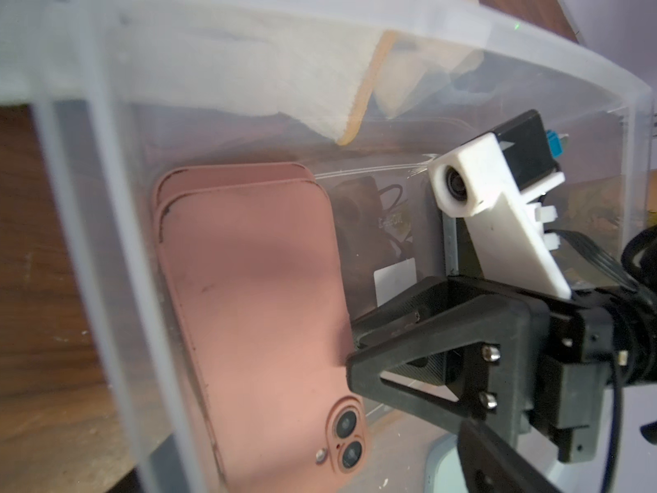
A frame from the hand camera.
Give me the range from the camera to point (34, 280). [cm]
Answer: I'd say 9.5 cm.
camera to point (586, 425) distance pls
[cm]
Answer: Looks like 10.9 cm.
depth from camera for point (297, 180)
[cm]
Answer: About 12.8 cm from the camera.
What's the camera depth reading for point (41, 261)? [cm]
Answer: I'd say 9.6 cm.
